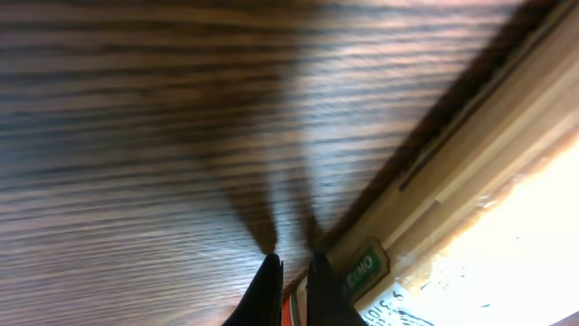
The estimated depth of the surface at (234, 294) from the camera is 11 cm.
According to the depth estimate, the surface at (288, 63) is 6 cm from the camera.
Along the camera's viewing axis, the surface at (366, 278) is 8 cm out.
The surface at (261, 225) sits 9 cm from the camera.
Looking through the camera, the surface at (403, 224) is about 8 cm away.
